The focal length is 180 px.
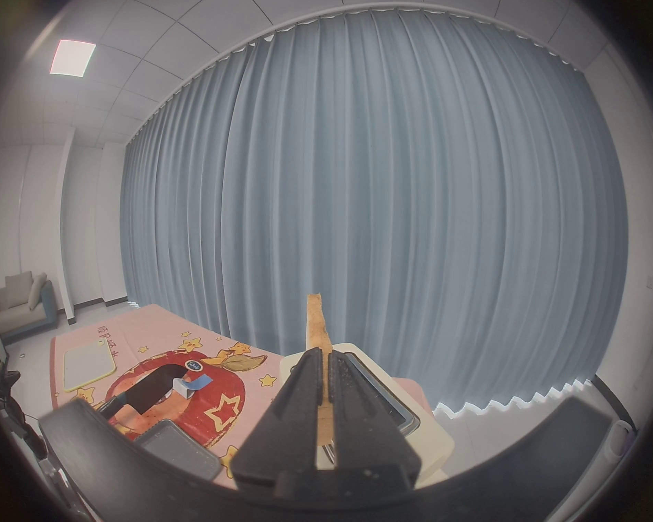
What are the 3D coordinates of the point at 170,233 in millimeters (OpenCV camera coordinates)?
(-1480, -261, 1351)

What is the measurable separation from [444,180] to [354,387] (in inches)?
36.68

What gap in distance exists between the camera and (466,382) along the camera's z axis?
777 mm

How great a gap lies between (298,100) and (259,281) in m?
1.15

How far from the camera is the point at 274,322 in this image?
1.12 m

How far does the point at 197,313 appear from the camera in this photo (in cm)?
135.5

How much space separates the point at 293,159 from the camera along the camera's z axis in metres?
0.90

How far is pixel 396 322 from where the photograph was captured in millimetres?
867

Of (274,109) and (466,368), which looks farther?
(274,109)

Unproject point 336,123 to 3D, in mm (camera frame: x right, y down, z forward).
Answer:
(55, -732, 806)

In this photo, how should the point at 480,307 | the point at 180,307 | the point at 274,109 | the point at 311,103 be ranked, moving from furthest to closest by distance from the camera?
1. the point at 180,307
2. the point at 274,109
3. the point at 311,103
4. the point at 480,307

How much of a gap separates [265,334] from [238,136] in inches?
52.92

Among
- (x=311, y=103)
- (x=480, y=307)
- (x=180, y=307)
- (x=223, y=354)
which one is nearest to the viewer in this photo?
(x=223, y=354)

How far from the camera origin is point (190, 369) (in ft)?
1.15

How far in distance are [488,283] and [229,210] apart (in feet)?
5.00

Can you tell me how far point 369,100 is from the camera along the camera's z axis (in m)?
0.73

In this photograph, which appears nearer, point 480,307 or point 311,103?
point 480,307

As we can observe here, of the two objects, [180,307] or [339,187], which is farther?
[180,307]

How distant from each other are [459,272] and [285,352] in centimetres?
111.7

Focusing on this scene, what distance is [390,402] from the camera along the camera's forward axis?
160mm

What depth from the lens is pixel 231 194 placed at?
1.03m

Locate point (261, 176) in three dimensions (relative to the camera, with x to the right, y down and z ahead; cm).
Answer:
(-39.3, -51.0, 98.3)

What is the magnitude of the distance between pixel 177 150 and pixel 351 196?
1748 mm
